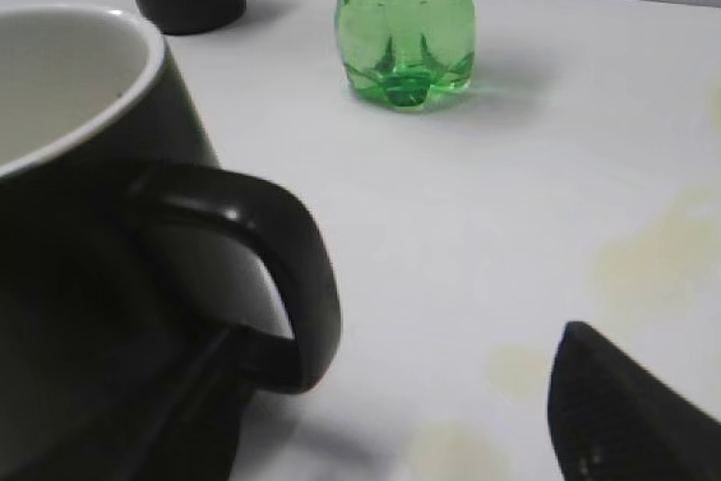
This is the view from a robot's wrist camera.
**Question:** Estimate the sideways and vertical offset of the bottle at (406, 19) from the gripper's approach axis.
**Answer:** right by 7 millimetres, up by 53 millimetres

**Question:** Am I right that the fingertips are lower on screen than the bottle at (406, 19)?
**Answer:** yep

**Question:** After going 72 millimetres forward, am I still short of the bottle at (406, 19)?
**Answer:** yep

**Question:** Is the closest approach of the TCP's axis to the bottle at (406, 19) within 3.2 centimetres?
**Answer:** nope

